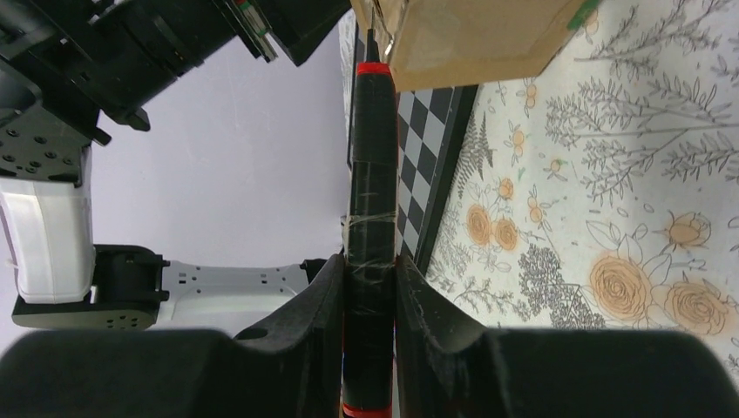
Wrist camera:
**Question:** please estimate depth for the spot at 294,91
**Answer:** Looks like 0.824 meters.

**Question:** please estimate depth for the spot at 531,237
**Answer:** Looks like 0.295 meters.

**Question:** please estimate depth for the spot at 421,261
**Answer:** Looks like 0.466 meters.

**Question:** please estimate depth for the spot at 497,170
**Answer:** Looks like 0.324 meters.

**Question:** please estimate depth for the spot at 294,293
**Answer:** Looks like 0.542 meters.

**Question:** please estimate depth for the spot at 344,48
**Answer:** Looks like 0.714 meters.

